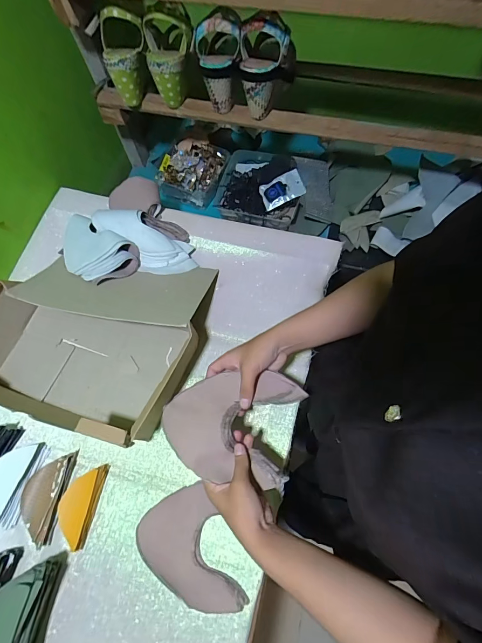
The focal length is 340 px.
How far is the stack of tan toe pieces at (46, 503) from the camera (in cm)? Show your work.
Edges: (68, 453), (37, 548)
Physical span ≈ 15.3 cm
Apparent span = √((68 − 37)² + (548 − 453)²) = 100 px
Depth = focal length × physical span ÷ apparent span = 340 × 15.3 ÷ 100 = 52.0 cm
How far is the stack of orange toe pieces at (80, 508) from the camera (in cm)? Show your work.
Edges: (101, 465), (72, 552)
Physical span ≈ 14.0 cm
Apparent span = √((101 − 72)² + (552 − 465)²) = 92 px
Depth = focal length × physical span ÷ apparent span = 340 × 14.0 ÷ 92 = 51.7 cm
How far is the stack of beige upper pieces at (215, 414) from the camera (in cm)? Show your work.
Edges: (173, 398), (304, 398)
Physical span ≈ 18.0 cm
Apparent span = 304 − 173 = 131 px
Depth = focal length × physical span ÷ apparent span = 340 × 18.0 ÷ 131 = 46.7 cm
